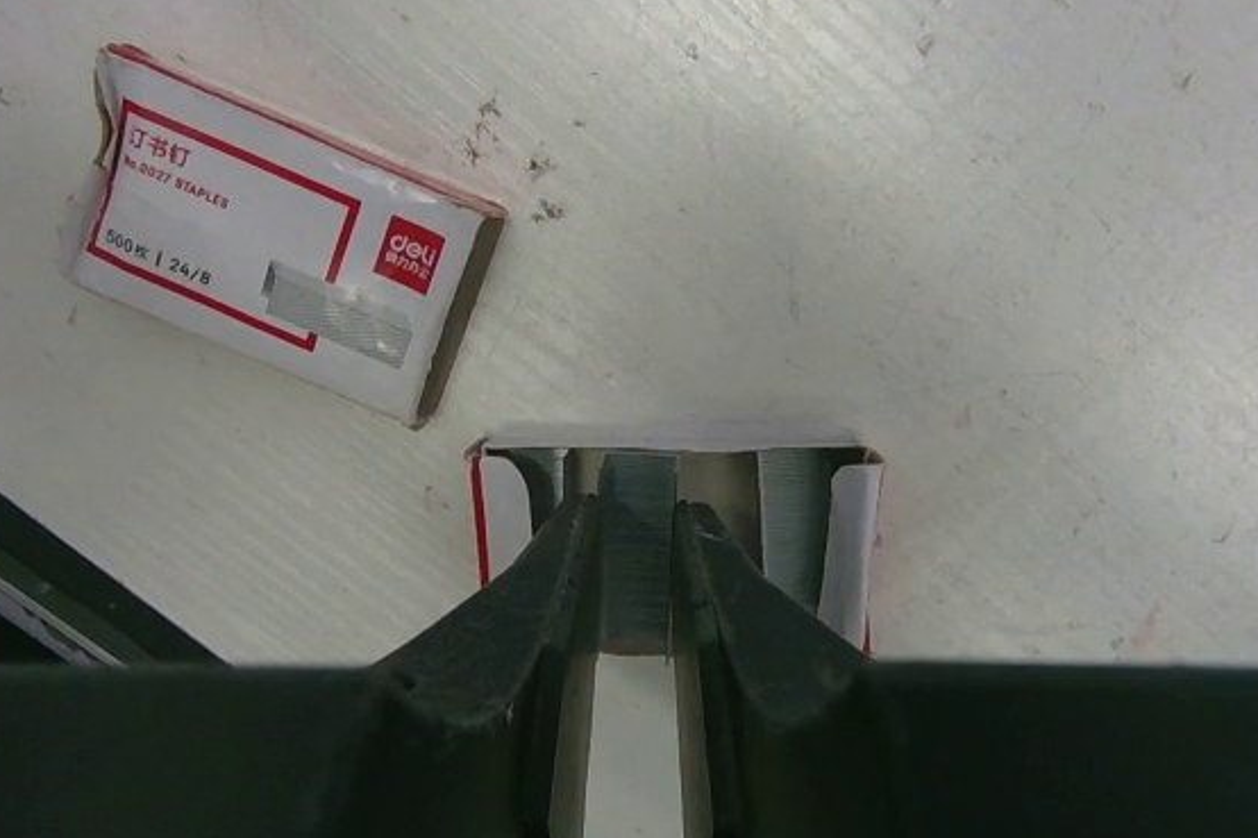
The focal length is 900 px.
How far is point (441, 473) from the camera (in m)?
0.17
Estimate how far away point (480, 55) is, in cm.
14.4
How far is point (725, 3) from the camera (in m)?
0.14
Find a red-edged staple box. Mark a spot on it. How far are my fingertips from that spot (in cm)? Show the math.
Where the fingertips would meet: at (636, 521), depth ≈ 14.9 cm
Red-edged staple box: at (228, 219), depth ≈ 14.3 cm
Ahead = object depth - fingertip depth = 14.3 - 14.9 = -0.6 cm
Right of the fingertips ≈ -6.6 cm
Down from the fingertips ≈ -4.9 cm
Straight-line distance = sqrt(ahead^2 + right^2 + down^2) = sqrt((-0.6)^2 + (-6.6)^2 + (-4.9)^2) = 8.2 cm
